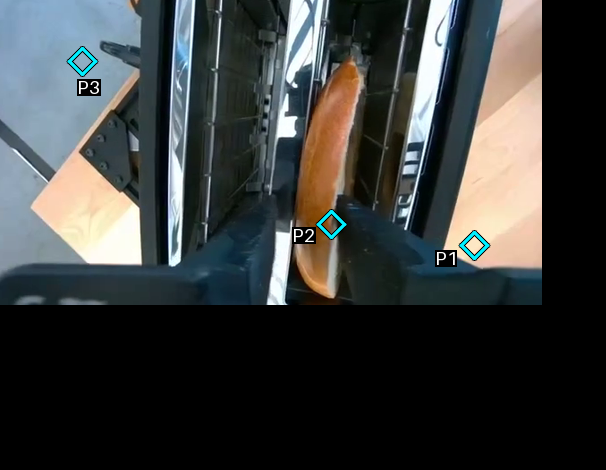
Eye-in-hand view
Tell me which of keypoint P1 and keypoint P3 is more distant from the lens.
It's keypoint P3.
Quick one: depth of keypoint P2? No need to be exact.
Somewhere near 10 cm.
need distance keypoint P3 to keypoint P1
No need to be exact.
approx 148 cm
